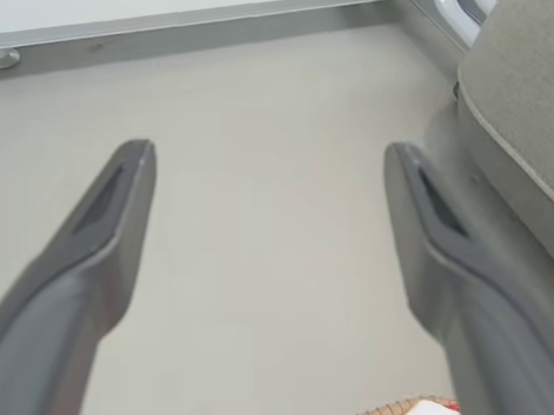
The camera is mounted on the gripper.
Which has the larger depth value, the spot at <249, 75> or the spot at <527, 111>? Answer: The spot at <249, 75>.
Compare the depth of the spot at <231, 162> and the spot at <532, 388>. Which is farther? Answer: The spot at <231, 162>.
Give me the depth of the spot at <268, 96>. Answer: 69.3 centimetres.
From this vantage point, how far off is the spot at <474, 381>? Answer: 7.4 centimetres.
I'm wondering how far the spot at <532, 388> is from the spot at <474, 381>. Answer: 0.8 centimetres.
